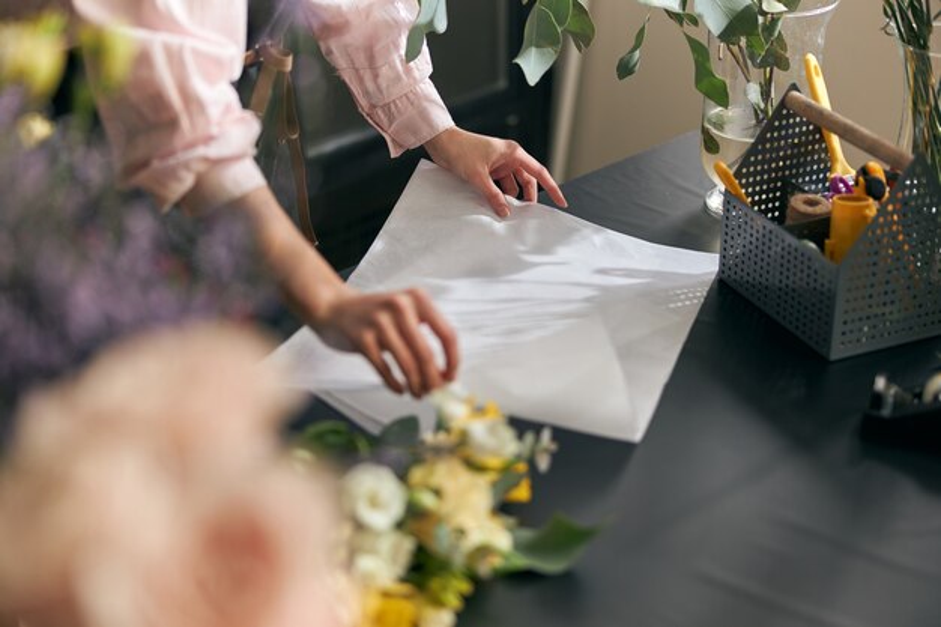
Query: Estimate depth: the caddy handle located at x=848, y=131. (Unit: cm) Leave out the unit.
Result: 211
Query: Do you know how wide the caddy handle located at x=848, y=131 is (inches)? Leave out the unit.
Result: 1
